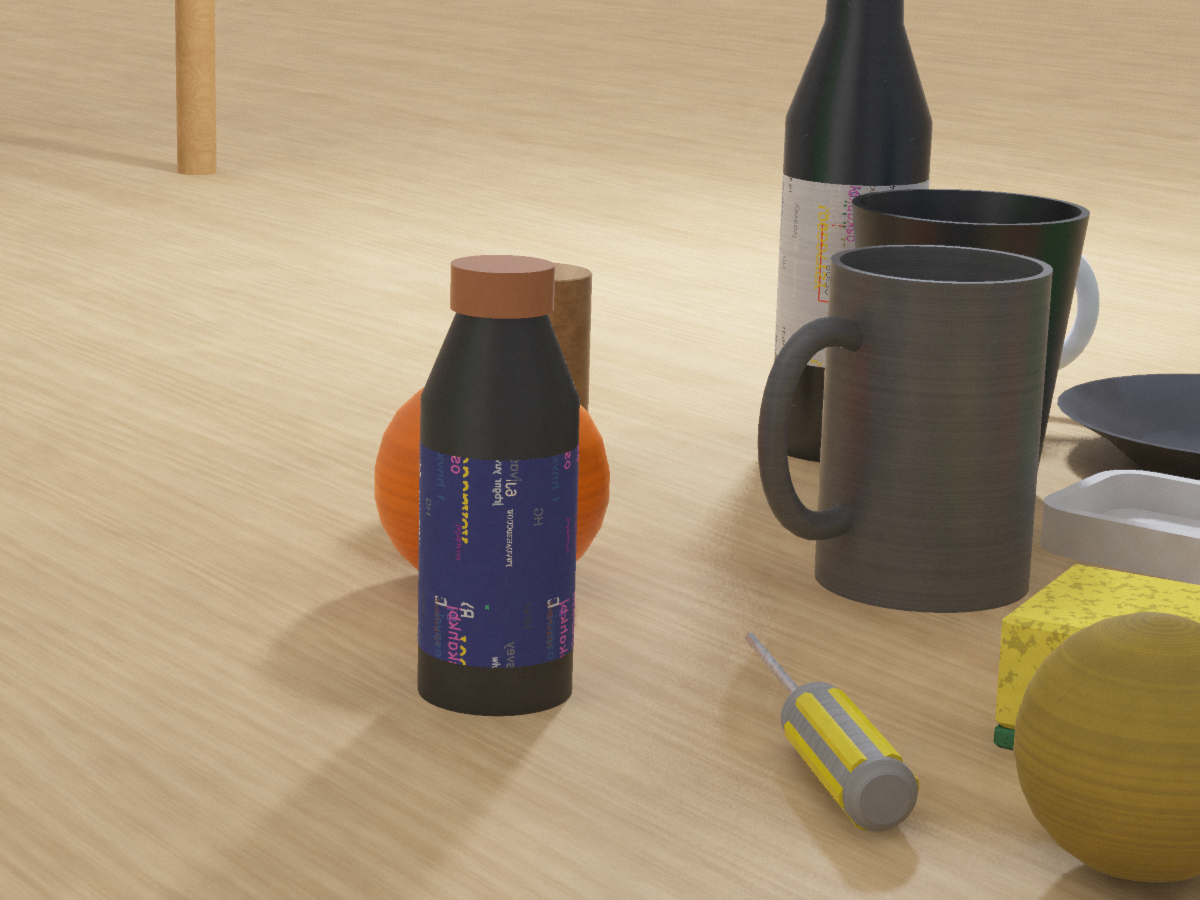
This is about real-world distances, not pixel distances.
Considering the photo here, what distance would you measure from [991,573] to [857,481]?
0.179 feet

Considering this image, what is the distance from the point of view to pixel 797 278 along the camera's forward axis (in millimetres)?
1002

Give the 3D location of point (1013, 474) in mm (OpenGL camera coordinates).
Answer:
(138, -8, -819)

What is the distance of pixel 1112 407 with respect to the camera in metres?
1.065

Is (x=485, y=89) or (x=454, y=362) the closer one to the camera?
(x=454, y=362)

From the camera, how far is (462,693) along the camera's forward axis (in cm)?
71.5

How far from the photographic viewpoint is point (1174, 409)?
107.9 cm

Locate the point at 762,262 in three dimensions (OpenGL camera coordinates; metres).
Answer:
(0.097, 0.112, -1.472)

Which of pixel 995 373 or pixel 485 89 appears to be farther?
pixel 485 89

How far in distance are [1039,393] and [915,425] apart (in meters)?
0.048

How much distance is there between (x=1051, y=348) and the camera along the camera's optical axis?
3.071ft

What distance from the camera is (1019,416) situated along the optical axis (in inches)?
32.08

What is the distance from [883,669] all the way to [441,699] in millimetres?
142

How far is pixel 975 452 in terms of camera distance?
809 millimetres

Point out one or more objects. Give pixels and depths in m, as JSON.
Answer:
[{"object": "mug", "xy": [919, 426], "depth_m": 0.807}, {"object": "screwdriver", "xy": [844, 750], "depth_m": 0.644}]

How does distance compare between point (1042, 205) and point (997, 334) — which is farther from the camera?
point (1042, 205)

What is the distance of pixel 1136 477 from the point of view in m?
0.941

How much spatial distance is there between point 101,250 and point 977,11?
92.49 inches
